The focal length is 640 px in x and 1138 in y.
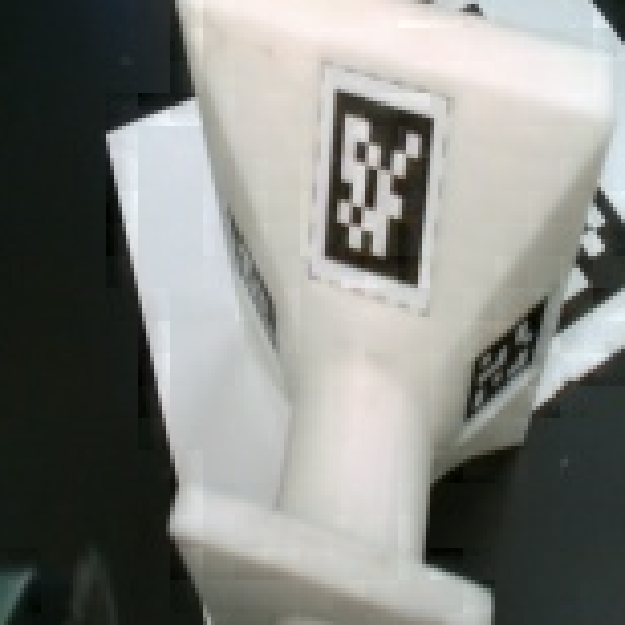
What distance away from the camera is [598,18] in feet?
0.918

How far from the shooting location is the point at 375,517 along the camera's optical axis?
12.3cm

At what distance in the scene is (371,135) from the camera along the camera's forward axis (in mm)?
125

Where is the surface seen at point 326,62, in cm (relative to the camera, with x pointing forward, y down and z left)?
(12.4, -2.7, -0.3)

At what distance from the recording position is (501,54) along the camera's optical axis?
0.391 ft

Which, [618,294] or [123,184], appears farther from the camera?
[123,184]

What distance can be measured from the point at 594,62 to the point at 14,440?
0.533ft

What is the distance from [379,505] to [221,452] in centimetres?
7.4

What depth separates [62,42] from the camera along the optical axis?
10.75 inches

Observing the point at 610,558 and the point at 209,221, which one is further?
the point at 209,221

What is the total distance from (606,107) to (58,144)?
0.198 meters

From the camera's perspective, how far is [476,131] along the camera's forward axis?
12.1 cm

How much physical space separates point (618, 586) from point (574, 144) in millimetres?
85

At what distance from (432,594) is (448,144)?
48 mm

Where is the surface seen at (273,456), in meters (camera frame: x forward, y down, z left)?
(0.186, 0.023, 0.011)

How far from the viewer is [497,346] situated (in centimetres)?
13.7

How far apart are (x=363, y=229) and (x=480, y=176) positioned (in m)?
0.024

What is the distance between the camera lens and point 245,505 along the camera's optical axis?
11.4 centimetres

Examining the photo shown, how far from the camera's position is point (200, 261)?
0.717ft

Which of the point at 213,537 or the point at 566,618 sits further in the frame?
the point at 566,618

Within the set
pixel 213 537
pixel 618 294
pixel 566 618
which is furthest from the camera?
pixel 618 294

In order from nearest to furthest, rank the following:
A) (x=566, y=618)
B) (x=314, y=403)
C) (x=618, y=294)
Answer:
1. (x=314, y=403)
2. (x=566, y=618)
3. (x=618, y=294)

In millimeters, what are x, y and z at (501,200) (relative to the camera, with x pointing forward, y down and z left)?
(121, -12, -37)
